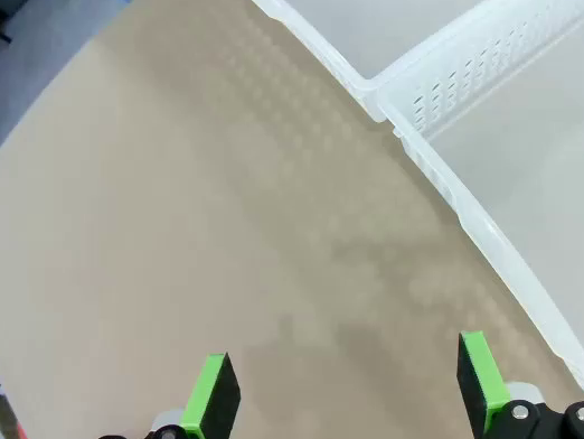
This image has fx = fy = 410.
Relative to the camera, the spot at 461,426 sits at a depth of 21.1cm.
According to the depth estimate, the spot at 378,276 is 23.9cm from the camera.
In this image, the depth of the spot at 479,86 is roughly 22.8cm.
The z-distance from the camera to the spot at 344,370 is 23.6cm.
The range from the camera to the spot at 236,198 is 27.1cm.
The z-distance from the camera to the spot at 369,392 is 23.0cm.
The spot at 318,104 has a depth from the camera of 26.5cm.
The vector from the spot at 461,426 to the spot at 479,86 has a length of 21.3cm.
